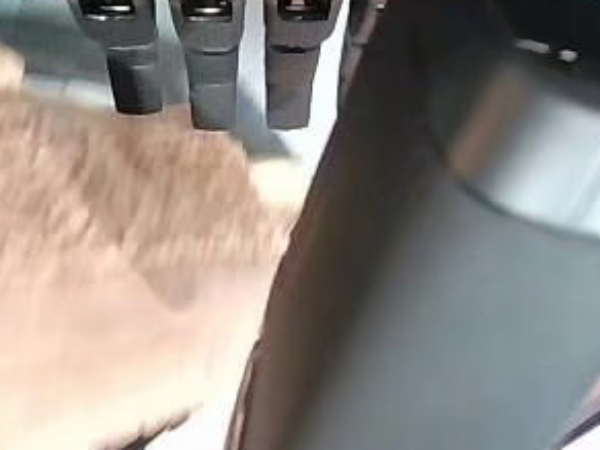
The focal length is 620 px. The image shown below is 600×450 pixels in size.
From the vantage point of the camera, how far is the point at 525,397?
0.240 ft

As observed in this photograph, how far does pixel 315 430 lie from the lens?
0.08m

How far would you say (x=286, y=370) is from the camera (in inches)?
3.38

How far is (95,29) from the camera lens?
0.13m

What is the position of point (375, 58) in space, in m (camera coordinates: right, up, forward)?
(0.008, 0.017, 0.064)

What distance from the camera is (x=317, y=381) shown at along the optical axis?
81 mm

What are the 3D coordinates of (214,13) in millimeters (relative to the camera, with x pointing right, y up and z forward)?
(-19, 48, 135)

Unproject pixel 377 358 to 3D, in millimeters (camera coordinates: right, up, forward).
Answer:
(8, -15, 73)

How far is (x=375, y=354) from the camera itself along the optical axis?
73mm

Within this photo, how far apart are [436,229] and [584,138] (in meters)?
0.01

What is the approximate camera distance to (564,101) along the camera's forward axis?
5.2 centimetres

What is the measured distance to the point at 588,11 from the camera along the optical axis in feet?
0.18

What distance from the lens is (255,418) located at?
0.10 meters

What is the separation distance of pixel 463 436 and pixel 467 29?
0.157 ft
